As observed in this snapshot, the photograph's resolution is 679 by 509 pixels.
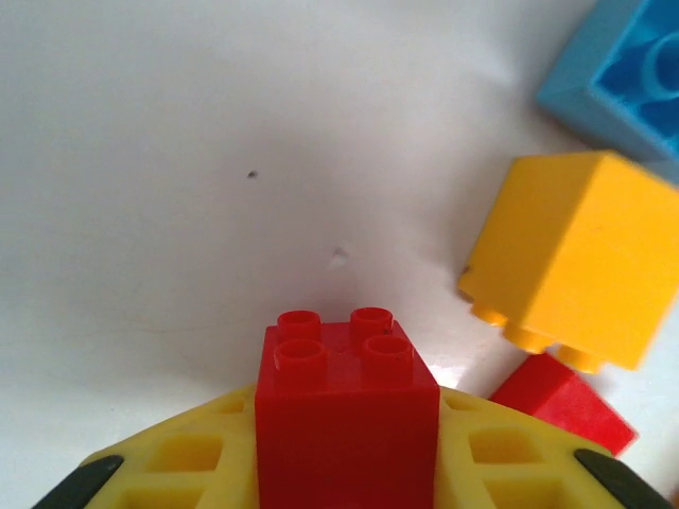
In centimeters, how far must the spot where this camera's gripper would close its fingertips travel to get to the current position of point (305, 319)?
2.2

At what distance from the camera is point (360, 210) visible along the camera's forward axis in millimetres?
106

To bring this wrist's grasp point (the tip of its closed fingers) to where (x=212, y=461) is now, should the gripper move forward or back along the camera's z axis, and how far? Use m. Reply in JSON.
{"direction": "back", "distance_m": 0.026}

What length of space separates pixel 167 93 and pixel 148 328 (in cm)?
5.7

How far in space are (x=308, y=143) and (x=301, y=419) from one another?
0.06 metres

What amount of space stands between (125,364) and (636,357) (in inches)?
4.72

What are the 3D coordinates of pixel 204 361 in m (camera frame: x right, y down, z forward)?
(-0.035, 0.028, 0.108)

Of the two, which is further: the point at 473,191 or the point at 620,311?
the point at 473,191

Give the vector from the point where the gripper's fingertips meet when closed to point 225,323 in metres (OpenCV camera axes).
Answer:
(-0.031, -0.017, 0.013)

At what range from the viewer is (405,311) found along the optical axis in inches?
4.47

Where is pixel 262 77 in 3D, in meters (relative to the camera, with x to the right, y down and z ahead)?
(-0.018, -0.041, 0.097)

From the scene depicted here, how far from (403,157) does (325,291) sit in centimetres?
4.0

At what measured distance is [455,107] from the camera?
105 mm

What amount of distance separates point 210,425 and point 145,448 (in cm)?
1.1

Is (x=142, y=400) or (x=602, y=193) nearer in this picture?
(x=602, y=193)

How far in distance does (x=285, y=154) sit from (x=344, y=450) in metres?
0.07

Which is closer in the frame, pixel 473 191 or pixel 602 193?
pixel 602 193

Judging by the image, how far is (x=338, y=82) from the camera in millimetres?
99

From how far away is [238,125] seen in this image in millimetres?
98

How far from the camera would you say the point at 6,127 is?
91 millimetres

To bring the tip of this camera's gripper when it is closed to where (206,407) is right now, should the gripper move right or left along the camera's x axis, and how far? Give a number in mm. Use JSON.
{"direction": "left", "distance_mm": 27}

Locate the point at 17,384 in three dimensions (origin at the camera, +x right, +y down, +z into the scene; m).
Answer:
(-0.080, 0.032, 0.102)

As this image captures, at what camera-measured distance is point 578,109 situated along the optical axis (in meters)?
0.10

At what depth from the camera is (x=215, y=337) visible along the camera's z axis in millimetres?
107

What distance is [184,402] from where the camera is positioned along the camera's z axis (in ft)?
0.36
